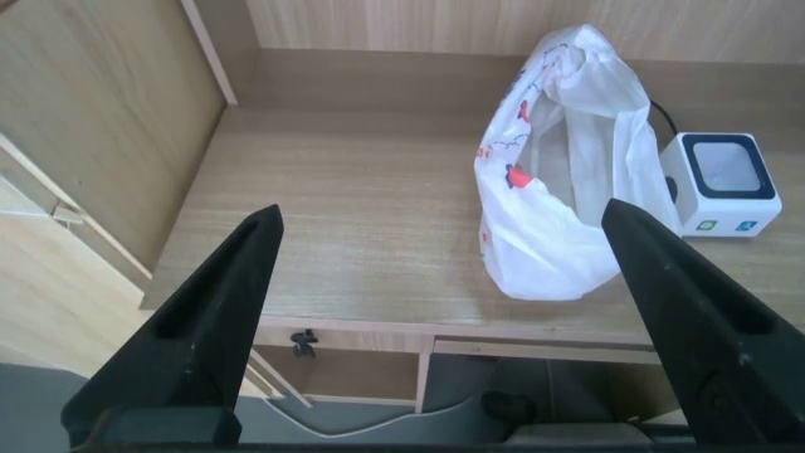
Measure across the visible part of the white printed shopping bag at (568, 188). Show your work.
Actual size ≈ 28.1 cm
Opposite edges: (533, 52), (595, 289)
Size in the image = sqrt((595 - 533)^2 + (289 - 52)^2) = 245 px
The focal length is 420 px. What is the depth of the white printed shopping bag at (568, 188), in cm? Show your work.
Distance from the camera = focal length * actual size / size in the image = 420 * 28.1 / 245 = 48.2 cm
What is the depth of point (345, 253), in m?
0.478
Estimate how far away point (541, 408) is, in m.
1.054
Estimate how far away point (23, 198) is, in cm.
35.7
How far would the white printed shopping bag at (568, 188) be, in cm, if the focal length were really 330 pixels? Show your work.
Distance from the camera = focal length * actual size / size in the image = 330 * 28.1 / 245 = 37.8 cm
